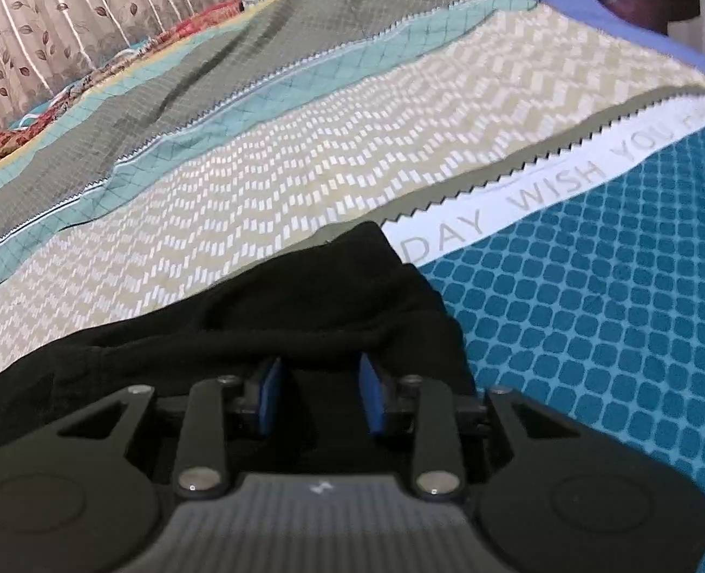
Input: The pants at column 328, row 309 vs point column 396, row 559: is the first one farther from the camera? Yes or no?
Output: Yes
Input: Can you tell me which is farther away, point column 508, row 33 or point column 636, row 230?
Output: point column 508, row 33
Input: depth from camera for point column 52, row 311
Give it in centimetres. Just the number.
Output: 35.4
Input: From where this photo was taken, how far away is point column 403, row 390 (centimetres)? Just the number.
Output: 9.6
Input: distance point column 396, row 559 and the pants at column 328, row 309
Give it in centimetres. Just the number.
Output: 11.9
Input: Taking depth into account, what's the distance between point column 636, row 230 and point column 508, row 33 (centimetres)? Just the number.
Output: 33.2
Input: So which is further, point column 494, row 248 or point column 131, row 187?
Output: point column 131, row 187
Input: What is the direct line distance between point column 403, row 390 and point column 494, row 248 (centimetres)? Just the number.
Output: 12.6
